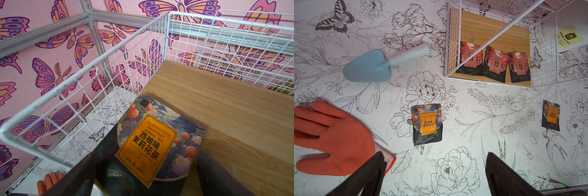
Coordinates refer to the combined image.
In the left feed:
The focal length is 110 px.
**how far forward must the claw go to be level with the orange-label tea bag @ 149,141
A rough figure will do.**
Roughly 14mm.

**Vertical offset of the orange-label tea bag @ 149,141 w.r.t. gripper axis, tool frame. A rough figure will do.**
Up: 5mm.

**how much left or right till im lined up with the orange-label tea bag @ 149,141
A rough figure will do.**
Right: 3mm.

